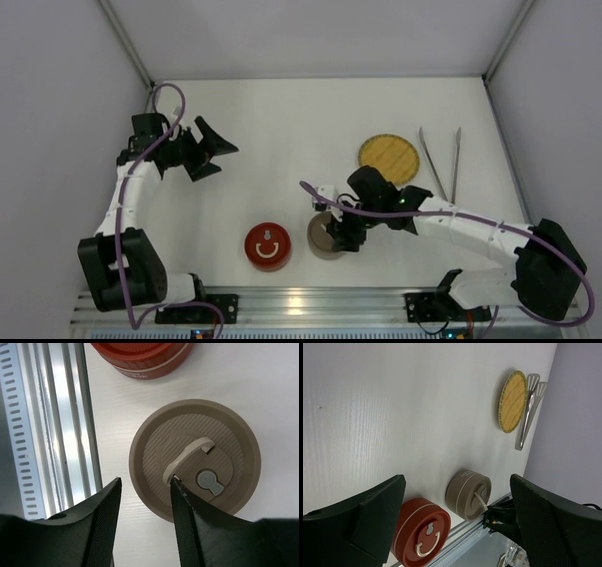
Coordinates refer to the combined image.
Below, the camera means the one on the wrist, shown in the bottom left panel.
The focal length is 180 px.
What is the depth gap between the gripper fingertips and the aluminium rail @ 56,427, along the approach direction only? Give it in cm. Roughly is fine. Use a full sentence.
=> The approach depth from the fingertips to the aluminium rail @ 56,427 is about 12 cm.
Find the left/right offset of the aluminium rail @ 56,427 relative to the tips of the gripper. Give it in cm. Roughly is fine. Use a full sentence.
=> The lateral shift required before the jaws line up with the aluminium rail @ 56,427 is 13 cm to the left.
